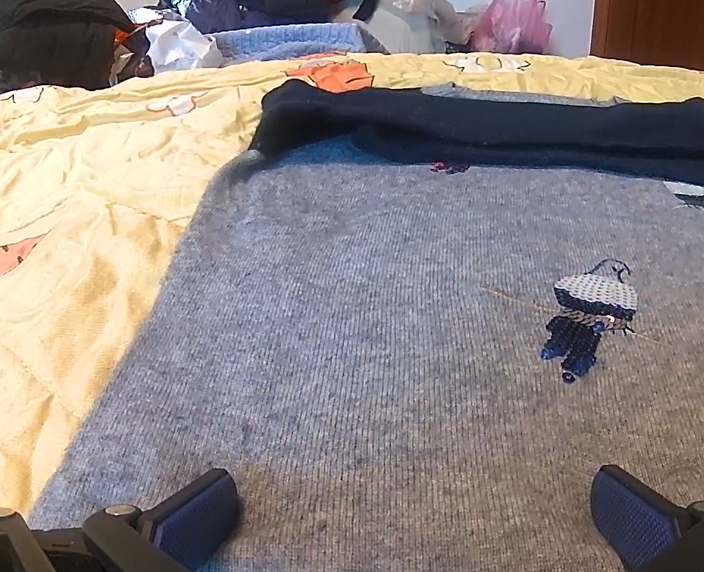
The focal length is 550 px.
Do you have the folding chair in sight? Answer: No.
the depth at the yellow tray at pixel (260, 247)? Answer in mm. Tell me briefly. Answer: I don't see a yellow tray.
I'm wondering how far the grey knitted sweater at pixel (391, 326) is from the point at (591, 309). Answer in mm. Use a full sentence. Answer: The distance of the point at (591, 309) from the grey knitted sweater at pixel (391, 326) is about 78mm.
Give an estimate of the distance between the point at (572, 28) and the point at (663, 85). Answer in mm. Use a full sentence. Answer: The real-world distance between the point at (572, 28) and the point at (663, 85) is approximately 1826mm.
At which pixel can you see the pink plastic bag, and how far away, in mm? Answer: (512, 21), 1803mm
